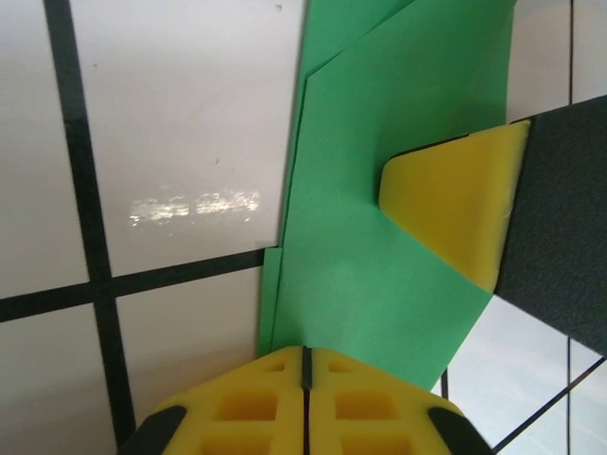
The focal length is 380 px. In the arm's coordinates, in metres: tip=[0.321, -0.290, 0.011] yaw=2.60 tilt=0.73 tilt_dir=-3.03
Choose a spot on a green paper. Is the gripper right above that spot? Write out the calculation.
Green paper: pixel (365, 293)
Where the gripper would land: (299, 361)
Gap right in the picture ~ 0.021 m
Gap up in the picture ~ 0.015 m
Picture right, in the arm's axes = (cos(yaw), sin(yaw)) = (cos(2.60), sin(2.60)) = (-0.857, 0.516)
Picture up, in the arm's axes = (-sin(yaw), cos(yaw)) = (-0.516, -0.857)
Move = gap right * picture right + gap up * picture up = 0.021 * (-0.857, 0.516) + 0.015 * (-0.516, -0.857) = (-0.026, -0.002) m
Goal = tip + move = (0.321, -0.290) + (-0.026, -0.002) = (0.295, -0.292) m
Length of the move = sqrt((-0.026)**2 + (-0.002)**2) = 0.026 m
Lined up (within 0.02 m)? 0.026 >= 0.02, so no
